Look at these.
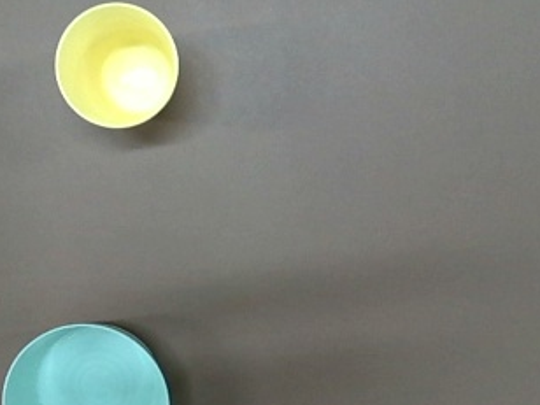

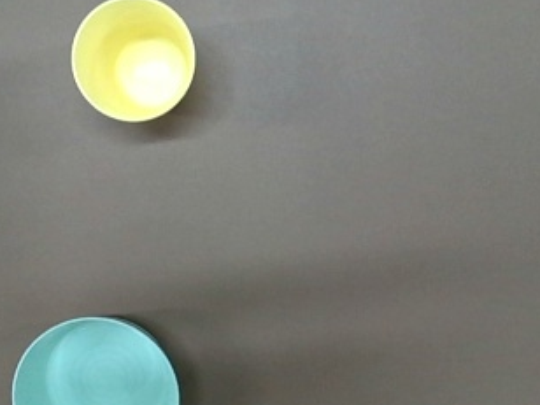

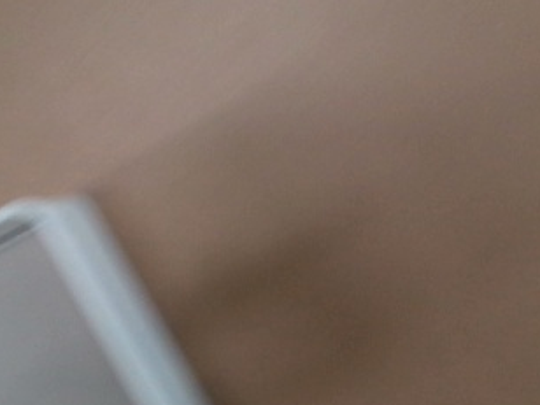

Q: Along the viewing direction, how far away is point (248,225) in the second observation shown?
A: 51.0 centimetres from the camera.
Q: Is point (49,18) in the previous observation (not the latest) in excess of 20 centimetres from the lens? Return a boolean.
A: true
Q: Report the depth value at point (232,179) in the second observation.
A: Somewhere near 50.6 centimetres.
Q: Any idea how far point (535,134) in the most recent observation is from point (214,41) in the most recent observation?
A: 18.4 centimetres or so.
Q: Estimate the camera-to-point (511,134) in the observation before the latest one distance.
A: I'd say 51.0 centimetres.
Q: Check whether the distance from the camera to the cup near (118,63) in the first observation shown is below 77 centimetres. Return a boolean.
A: true
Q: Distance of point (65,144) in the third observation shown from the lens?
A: It's about 37.0 centimetres away.
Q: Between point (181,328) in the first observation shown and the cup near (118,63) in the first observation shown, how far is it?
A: Best guess: 20.3 centimetres.
